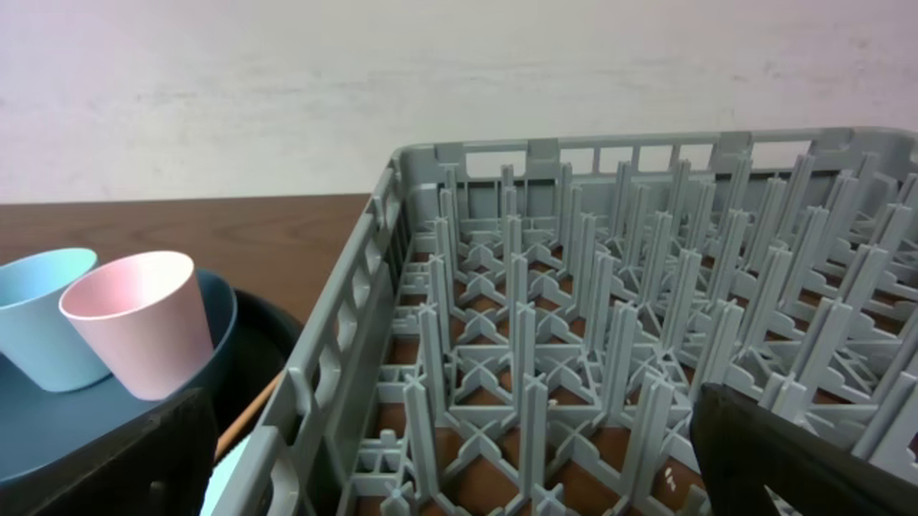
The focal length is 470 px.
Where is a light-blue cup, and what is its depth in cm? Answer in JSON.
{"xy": [40, 333], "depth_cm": 30.1}
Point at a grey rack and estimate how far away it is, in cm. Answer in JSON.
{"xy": [603, 287], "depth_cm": 31.5}
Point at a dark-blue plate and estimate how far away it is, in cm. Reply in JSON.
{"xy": [86, 429], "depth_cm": 30.2}
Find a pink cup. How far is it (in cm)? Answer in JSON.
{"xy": [136, 337], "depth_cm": 27.8}
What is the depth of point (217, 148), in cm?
61.5
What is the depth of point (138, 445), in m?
0.072
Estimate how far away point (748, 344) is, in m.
0.315
